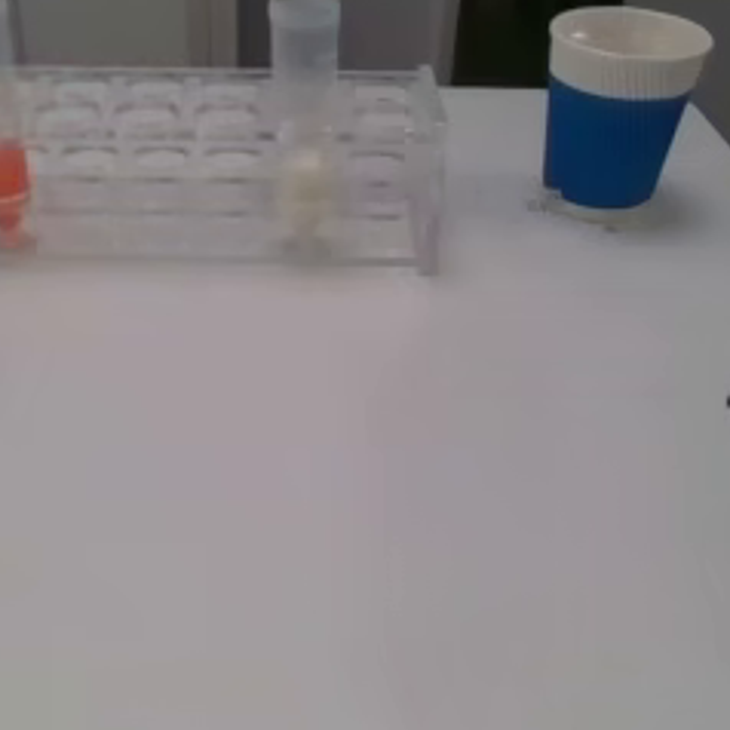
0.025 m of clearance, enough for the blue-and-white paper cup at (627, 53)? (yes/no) no
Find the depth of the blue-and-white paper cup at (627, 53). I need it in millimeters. 506 mm
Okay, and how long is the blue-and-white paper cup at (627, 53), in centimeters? 10.3 cm
